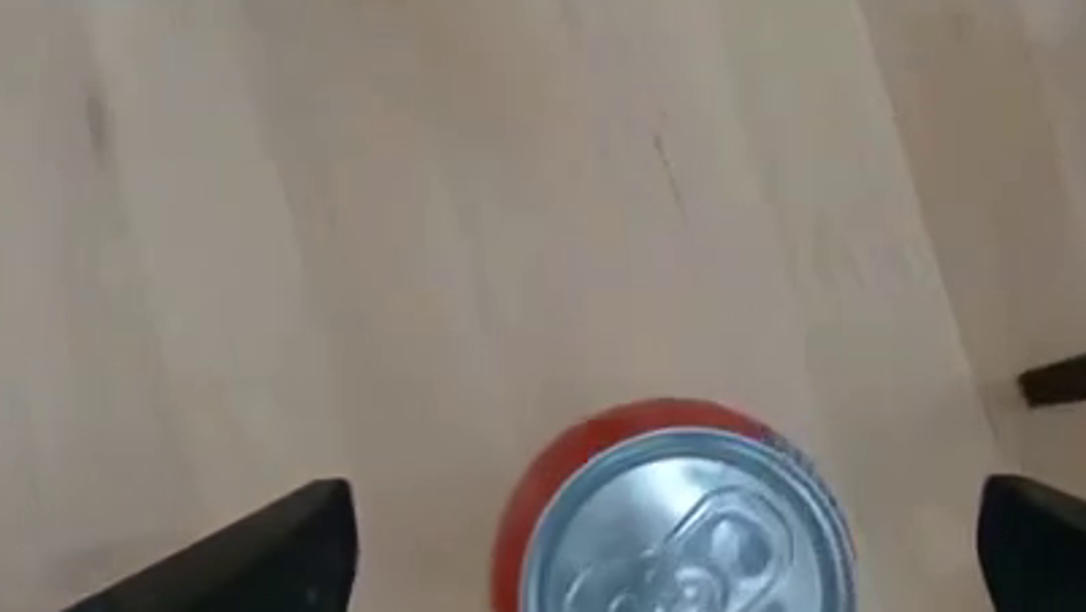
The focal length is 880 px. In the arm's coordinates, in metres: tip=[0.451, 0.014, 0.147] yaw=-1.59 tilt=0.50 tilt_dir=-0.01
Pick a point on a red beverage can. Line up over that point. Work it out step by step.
Red beverage can: pixel (689, 586)
Going straight down, the gripper lands at: (655, 533)
Error right in the image ≈ 0.005 m
Error up in the image ≈ -0.008 m
Image right, in the arm's axes = (cos(yaw), sin(yaw)) = (cos(-1.59), sin(-1.59)) = (-0.019, -1.000)
Image up, in the arm's axes = (-sin(yaw), cos(yaw)) = (1.000, -0.019)
Move = error right × image right + error up × image up = 0.005 × (-0.019, -1.000) + (-0.008) × (1.000, -0.019) = (-0.008, -0.005) m
Target = tip + move = (0.451, 0.014) + (-0.008, -0.005) = (0.443, 0.009) m
Length of the move = √((-0.008)² + (-0.005)²) = 0.009 m
Lined up before the move (within 0.02 m)? 0.009 < 0.02, so yes
